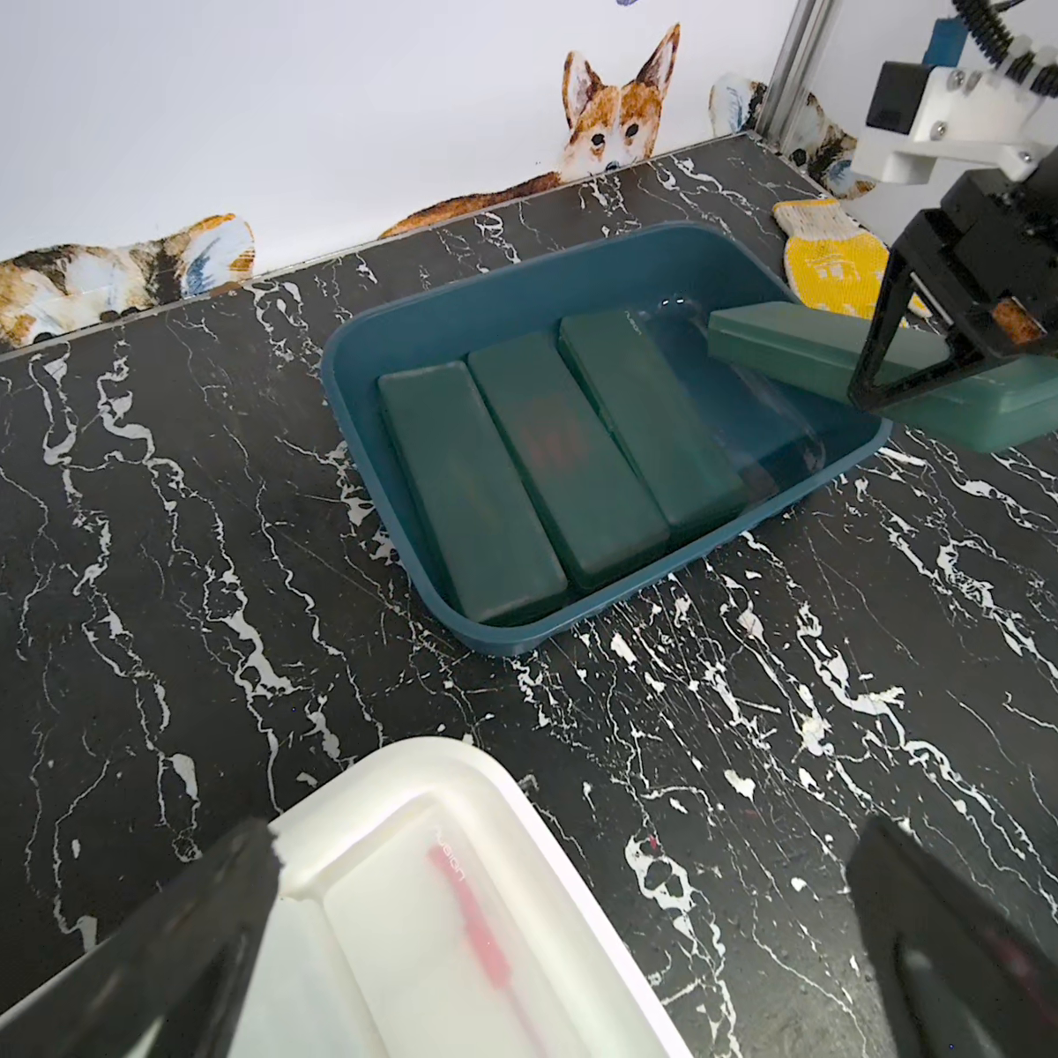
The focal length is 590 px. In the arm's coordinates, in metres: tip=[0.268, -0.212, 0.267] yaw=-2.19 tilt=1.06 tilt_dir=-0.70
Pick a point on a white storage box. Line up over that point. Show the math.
White storage box: pixel (401, 778)
Spot straight below the gripper: (506, 906)
Gap right in the picture ≈ -0.053 m
Gap up in the picture ≈ 0.047 m
Picture right, in the arm's axes = (cos(yaw), sin(yaw)) = (cos(-2.19), sin(-2.19)) = (-0.580, -0.814)
Picture up, in the arm's axes = (-sin(yaw), cos(yaw)) = (0.814, -0.580)
Move = gap right × picture right + gap up × picture up = -0.053 × (-0.580, -0.814) + 0.047 × (0.814, -0.580) = (0.069, 0.016) m
New position = tip + move = (0.268, -0.212) + (0.069, 0.016) = (0.337, -0.196) m
Distance to move = √(0.069² + 0.016²) = 0.071 m
Lined up to begin with (within 0.02 m)? 0.071 ≥ 0.02, so no
